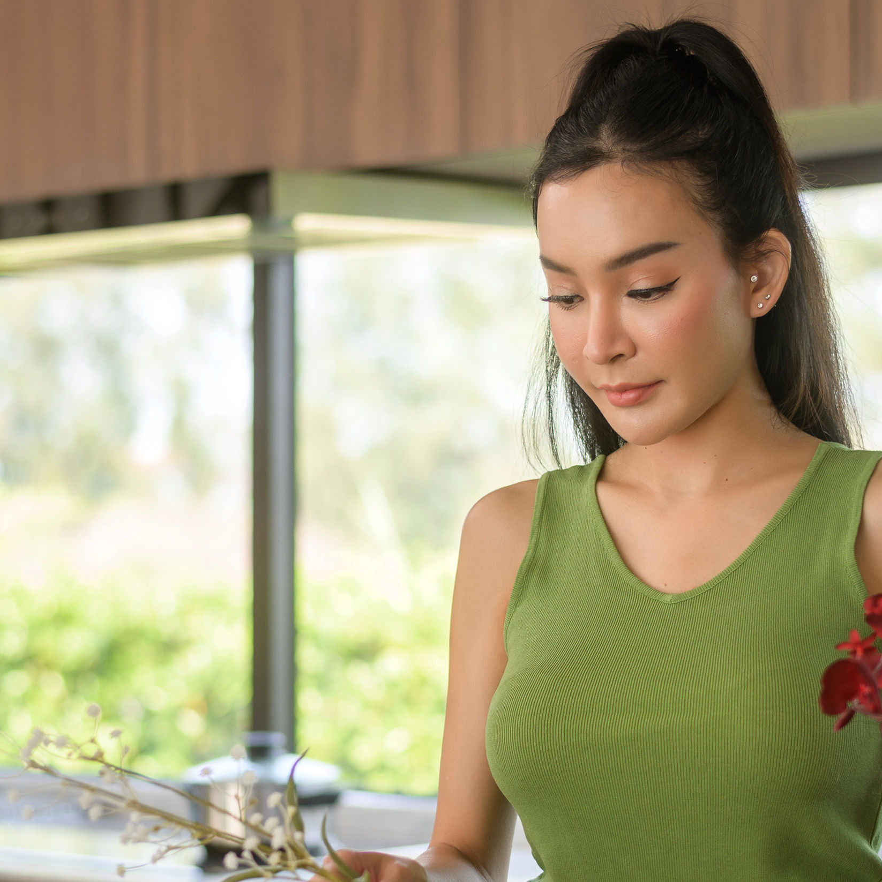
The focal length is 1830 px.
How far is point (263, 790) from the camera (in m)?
2.602
